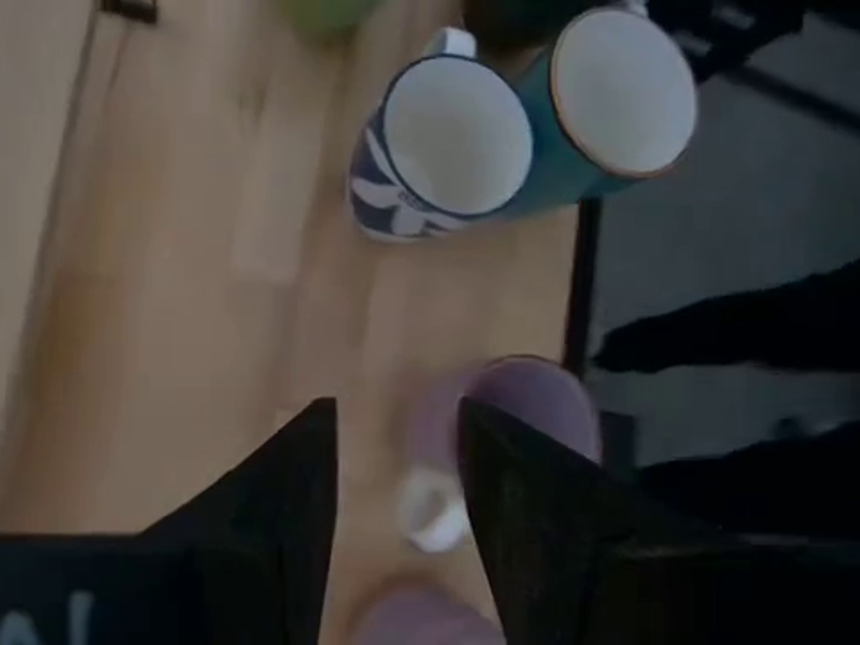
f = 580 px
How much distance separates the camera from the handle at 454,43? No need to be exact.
I'd estimate 30 centimeters.
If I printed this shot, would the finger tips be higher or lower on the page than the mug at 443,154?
In the shot, the finger tips appear lower than the mug at 443,154.
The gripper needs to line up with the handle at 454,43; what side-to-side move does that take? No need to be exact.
4 centimeters to the right, more or less.
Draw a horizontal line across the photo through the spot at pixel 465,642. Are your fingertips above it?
Yes.
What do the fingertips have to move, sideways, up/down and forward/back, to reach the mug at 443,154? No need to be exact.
You'd move 3 centimeters to the right, 4 centimeters up and 20 centimeters forward.
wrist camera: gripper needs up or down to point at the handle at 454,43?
Up from the camera's view.
